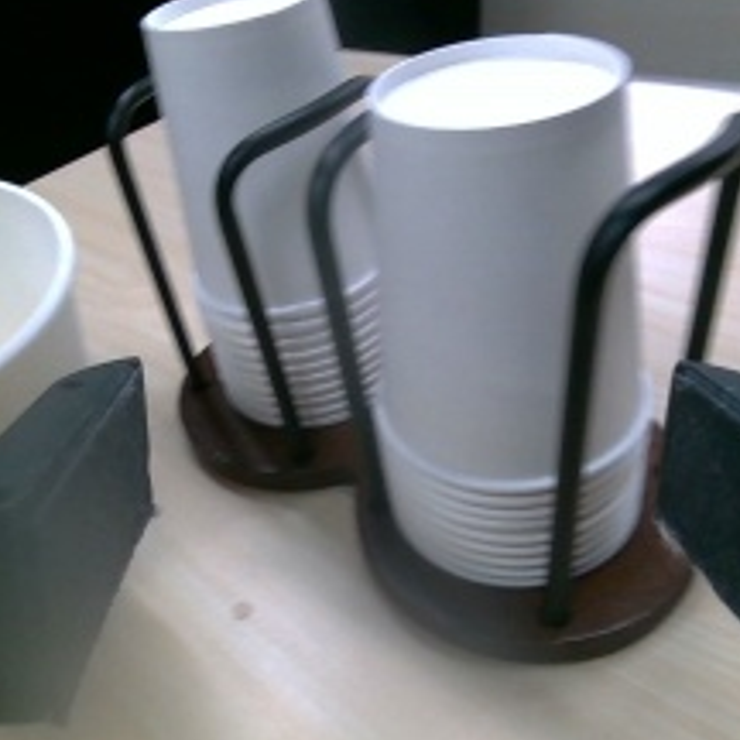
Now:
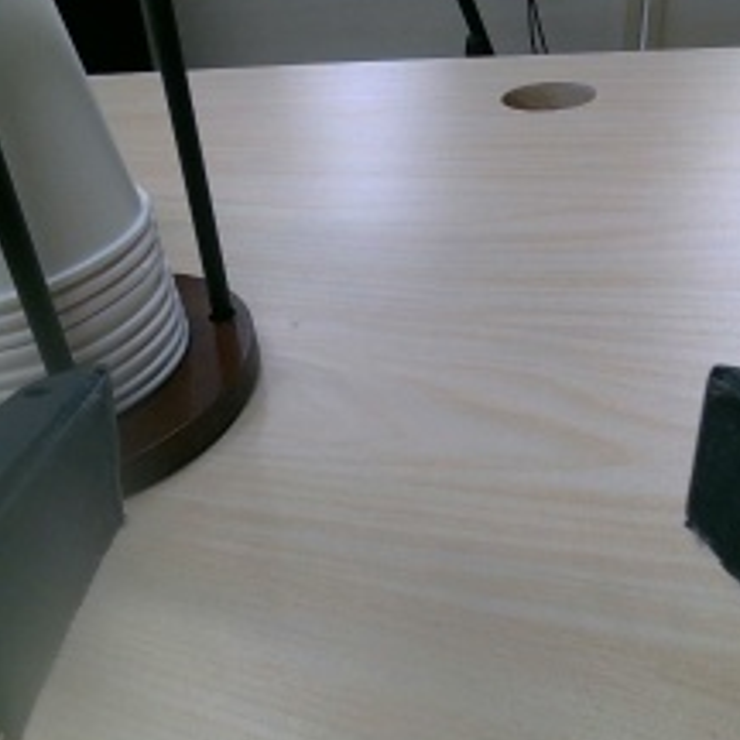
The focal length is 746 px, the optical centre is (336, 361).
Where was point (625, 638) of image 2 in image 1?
out of view
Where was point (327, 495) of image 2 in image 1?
out of view
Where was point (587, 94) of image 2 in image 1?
out of view
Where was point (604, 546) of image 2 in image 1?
out of view
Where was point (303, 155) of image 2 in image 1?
hidden
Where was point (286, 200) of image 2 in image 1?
hidden
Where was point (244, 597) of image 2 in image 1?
out of view
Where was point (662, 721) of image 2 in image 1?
out of view
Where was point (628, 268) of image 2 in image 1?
out of view
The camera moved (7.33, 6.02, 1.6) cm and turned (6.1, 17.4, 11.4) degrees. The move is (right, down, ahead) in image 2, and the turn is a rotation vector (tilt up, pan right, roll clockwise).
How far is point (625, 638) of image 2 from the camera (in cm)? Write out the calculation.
Same point in image 1: out of view, so can't triangulate
Depth ≈ 14.0 cm
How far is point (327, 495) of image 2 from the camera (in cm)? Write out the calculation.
Same point in image 1: out of view, so can't triangulate
Depth ≈ 18.1 cm
